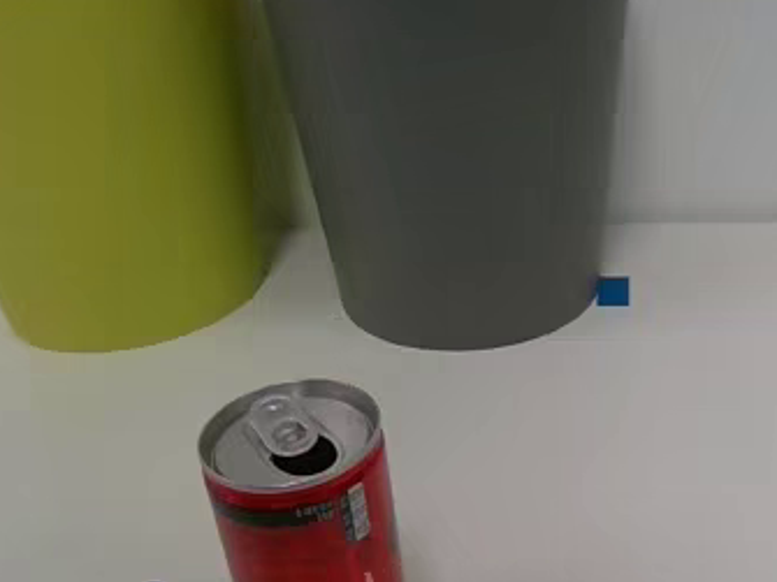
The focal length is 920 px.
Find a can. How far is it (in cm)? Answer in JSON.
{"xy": [307, 564], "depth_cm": 25.4}
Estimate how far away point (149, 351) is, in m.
0.515
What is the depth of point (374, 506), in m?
0.261
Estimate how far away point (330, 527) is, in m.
0.251
